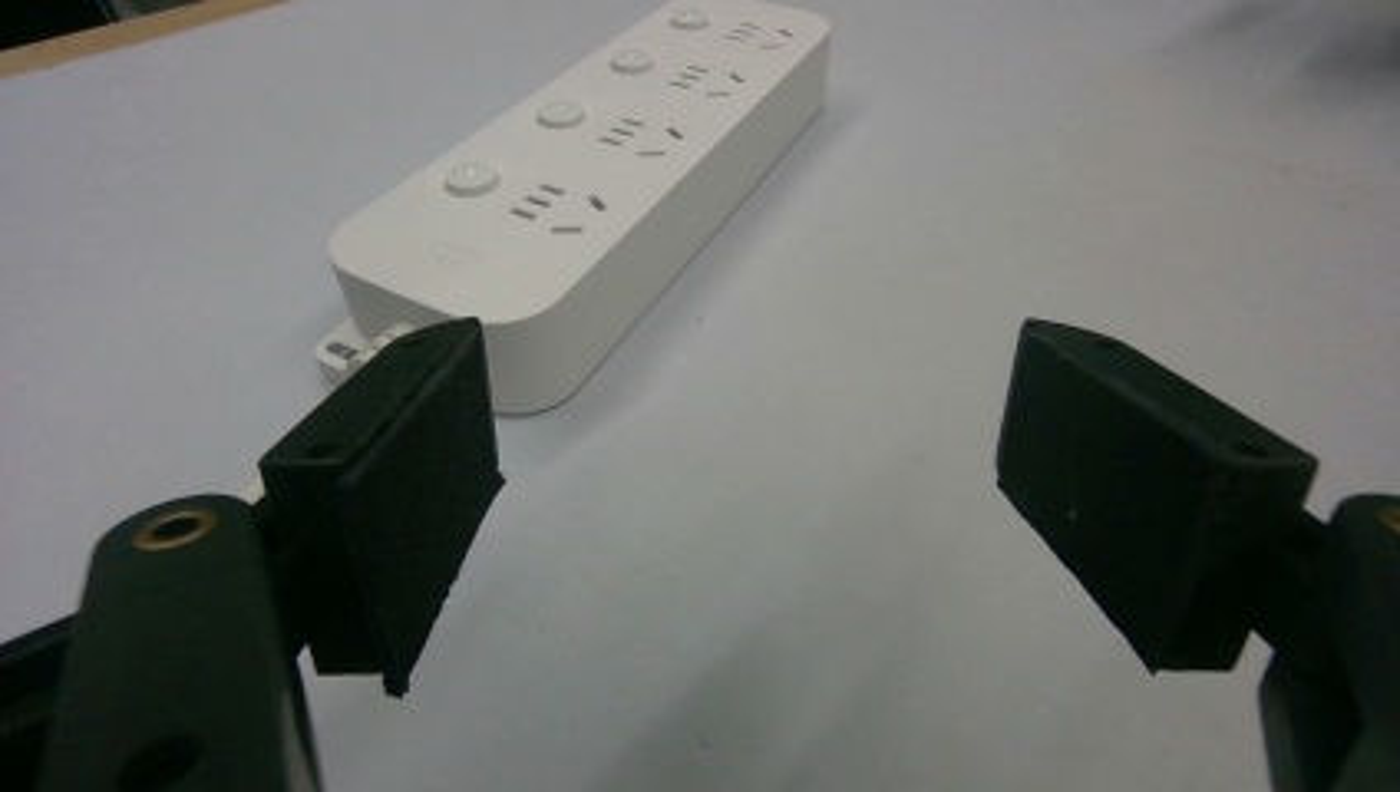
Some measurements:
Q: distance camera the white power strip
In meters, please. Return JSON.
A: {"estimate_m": 0.182}
